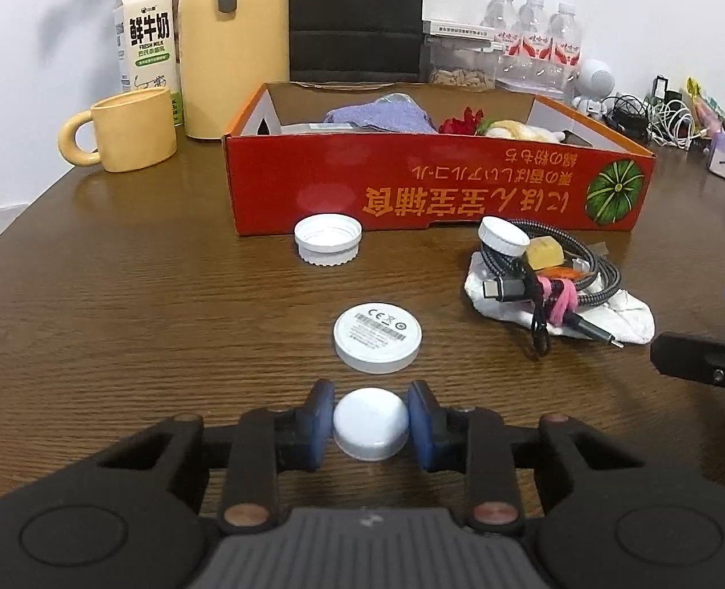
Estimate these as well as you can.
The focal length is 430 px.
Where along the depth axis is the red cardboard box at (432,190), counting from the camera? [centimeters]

27.3 cm

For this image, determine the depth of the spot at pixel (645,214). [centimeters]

35.1 cm

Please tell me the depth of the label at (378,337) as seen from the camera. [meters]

0.193 m

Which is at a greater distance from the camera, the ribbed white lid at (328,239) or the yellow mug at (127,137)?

the yellow mug

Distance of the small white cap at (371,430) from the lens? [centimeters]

14.1 cm

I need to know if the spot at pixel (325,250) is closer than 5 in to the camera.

no

